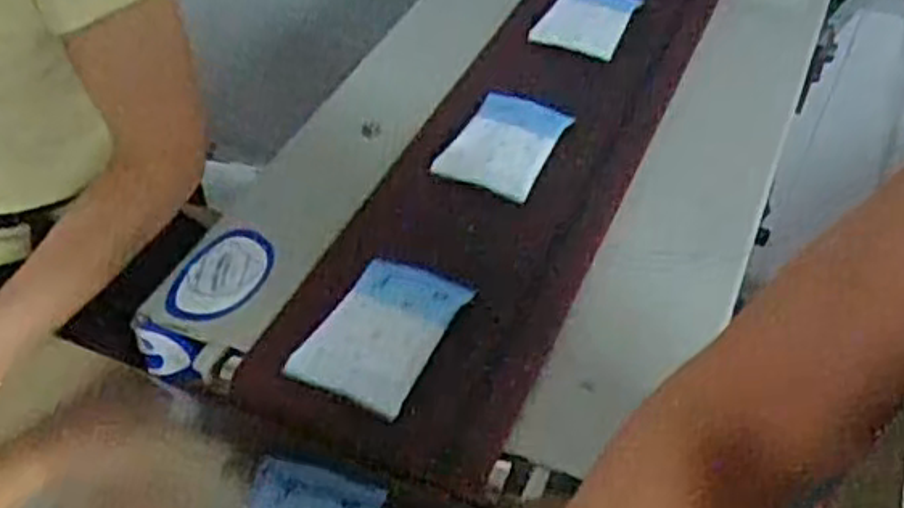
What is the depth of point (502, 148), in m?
0.855
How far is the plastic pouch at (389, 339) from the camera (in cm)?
69.6
